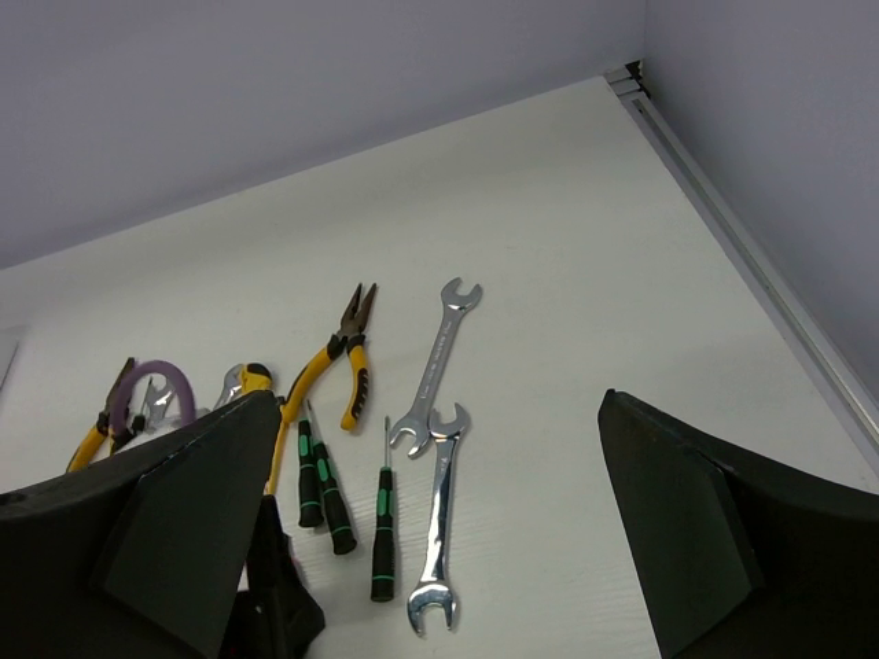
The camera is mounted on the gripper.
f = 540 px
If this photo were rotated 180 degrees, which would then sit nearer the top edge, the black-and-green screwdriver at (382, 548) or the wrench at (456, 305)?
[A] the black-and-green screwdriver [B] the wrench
A

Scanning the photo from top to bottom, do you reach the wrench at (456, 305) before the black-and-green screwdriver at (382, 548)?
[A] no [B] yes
B

